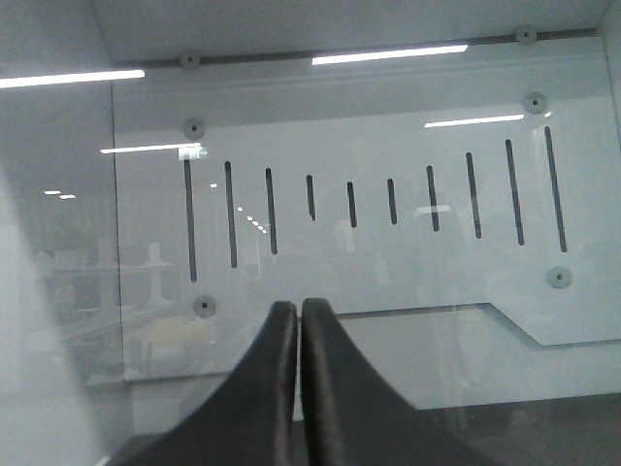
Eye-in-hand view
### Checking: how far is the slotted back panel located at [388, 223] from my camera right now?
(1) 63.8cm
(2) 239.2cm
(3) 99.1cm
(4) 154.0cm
3

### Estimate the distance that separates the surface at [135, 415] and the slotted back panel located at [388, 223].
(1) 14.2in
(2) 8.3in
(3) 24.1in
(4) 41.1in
4

